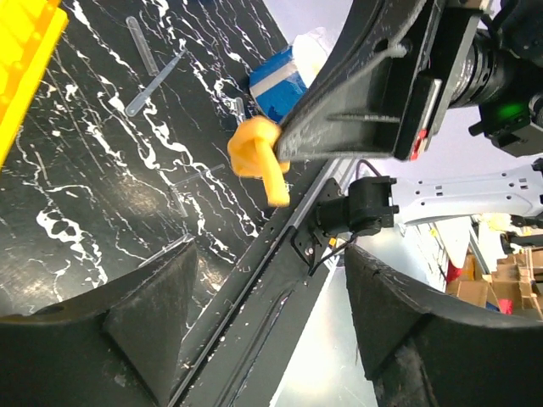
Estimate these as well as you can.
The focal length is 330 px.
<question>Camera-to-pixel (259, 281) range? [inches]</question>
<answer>About 19.0 inches.</answer>
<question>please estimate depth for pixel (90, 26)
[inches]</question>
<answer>About 15.2 inches.</answer>
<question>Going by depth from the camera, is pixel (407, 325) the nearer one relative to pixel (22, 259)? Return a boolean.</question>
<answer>True</answer>
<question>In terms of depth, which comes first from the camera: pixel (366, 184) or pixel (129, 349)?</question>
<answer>Pixel (129, 349).</answer>
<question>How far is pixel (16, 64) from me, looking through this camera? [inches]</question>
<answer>About 12.2 inches.</answer>
